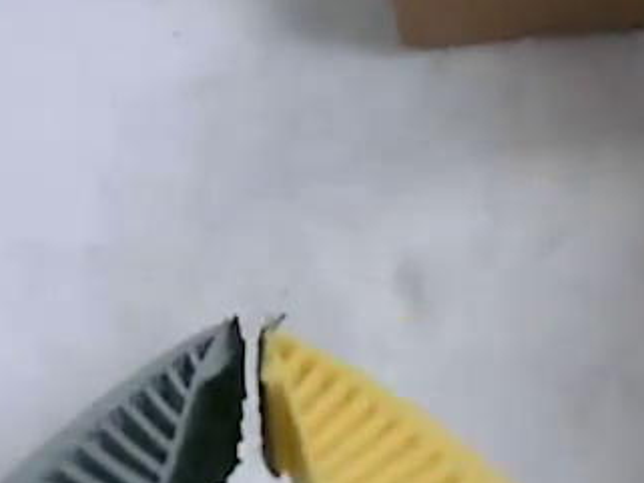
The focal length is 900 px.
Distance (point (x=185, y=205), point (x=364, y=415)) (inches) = 5.1
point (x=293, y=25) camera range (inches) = 10.0
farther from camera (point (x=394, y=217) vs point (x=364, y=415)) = point (x=394, y=217)
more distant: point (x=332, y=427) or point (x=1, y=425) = point (x=1, y=425)
